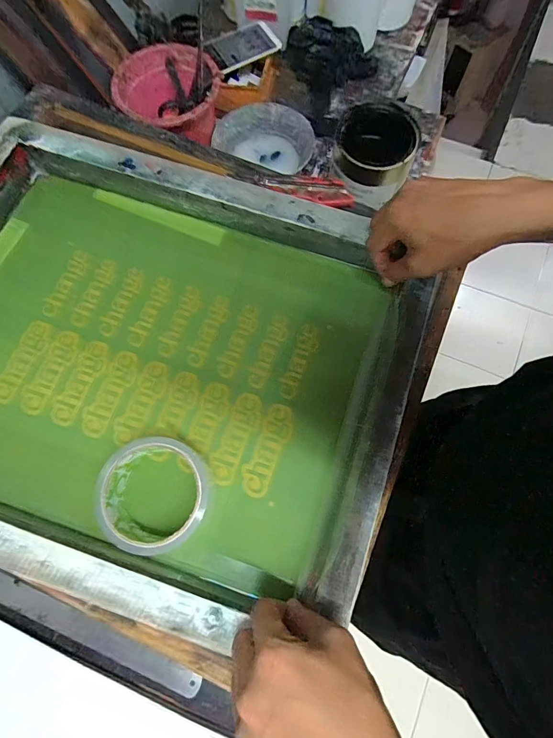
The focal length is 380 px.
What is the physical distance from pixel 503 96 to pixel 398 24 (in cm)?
156.9

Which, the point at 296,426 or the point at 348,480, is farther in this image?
the point at 296,426

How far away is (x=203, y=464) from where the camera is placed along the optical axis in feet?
1.20

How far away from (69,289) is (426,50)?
119.1 centimetres

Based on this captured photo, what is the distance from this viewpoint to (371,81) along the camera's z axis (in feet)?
2.28

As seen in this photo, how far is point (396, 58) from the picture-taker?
0.72 metres

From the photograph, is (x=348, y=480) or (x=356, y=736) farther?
(x=348, y=480)

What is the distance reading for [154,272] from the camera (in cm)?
42.5

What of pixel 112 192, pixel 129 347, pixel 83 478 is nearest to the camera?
pixel 83 478

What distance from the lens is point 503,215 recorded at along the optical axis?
0.942ft

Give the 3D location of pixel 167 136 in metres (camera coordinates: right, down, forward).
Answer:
(-0.137, -0.293, 0.483)

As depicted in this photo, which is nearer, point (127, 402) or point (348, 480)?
point (348, 480)

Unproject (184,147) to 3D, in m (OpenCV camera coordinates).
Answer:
(-0.115, -0.277, 0.478)

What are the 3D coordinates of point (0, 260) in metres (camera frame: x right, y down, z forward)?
(-0.309, -0.121, 0.429)

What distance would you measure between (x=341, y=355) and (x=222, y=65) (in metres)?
0.57

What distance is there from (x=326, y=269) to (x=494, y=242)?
173mm

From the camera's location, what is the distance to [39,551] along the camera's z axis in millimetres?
308

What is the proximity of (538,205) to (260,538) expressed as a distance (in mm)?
351

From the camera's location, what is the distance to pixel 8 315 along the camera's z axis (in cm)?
41.4

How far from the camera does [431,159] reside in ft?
2.15

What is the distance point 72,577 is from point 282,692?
185mm

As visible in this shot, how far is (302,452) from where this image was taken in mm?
374

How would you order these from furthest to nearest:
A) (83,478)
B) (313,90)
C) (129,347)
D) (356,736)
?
(313,90), (129,347), (83,478), (356,736)
